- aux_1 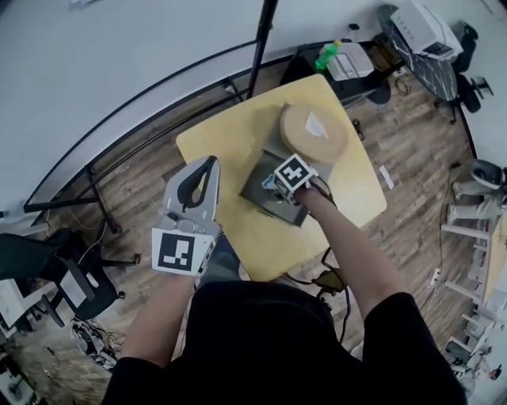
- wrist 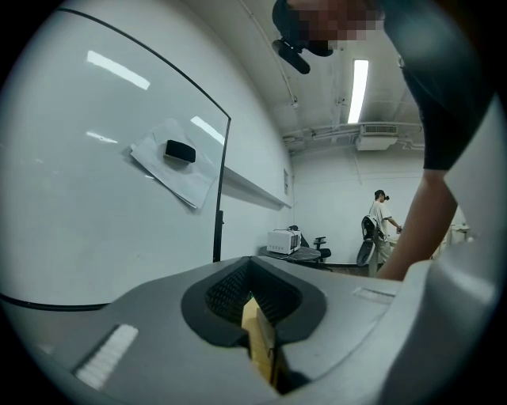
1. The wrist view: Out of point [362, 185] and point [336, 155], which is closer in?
point [362, 185]
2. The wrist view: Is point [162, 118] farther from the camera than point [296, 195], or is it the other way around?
point [296, 195]
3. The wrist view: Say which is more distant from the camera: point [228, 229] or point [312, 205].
point [312, 205]
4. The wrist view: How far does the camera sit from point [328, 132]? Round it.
8 feet
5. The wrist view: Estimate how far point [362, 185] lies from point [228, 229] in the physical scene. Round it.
11 feet
